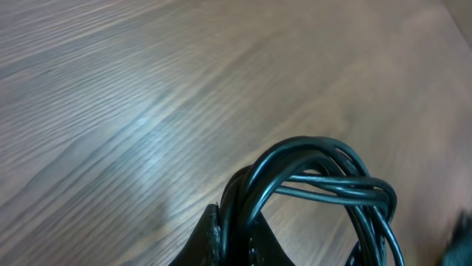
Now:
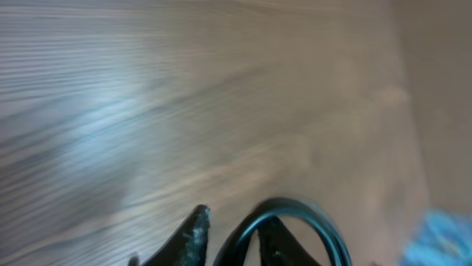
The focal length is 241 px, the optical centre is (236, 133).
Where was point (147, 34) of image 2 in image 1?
[139, 52]
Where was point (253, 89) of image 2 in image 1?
[259, 67]
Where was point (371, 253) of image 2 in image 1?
[450, 199]
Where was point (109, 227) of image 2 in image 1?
[161, 239]
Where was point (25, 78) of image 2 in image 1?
[48, 130]
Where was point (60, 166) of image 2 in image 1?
[101, 197]
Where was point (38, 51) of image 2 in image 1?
[51, 102]
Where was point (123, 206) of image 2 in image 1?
[168, 217]
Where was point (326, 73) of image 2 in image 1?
[334, 24]
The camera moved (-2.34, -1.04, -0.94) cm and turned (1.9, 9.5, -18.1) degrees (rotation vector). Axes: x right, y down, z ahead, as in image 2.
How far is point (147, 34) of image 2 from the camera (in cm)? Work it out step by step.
In image 1: (139, 52)
Lens distortion: small
With the camera's turn undone = (139, 52) rotated by (-1.9, -9.5, 18.1) degrees = (123, 21)
Disparity in x = 123 − 147 = -24 px
Pixels from centre = 123 − 236 = -113 px
Depth = (focal length × move right − pixels from centre × move ahead) ÷ disparity = (241 × (-2.34) − (-113) × (-0.94)) ÷ (-24) = (-563.94 − 106.22) ÷ (-24) = -670.16 ÷ (-24) = 27.9 cm
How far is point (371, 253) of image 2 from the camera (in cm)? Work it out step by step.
In image 1: (450, 199)
Lens distortion: small
With the camera's turn undone = (450, 199) rotated by (-1.9, -9.5, 18.1) degrees = (362, 251)
Disparity in x = 362 − 371 = -9 px, too small to triangulate
Depth ≈ 54.0 cm
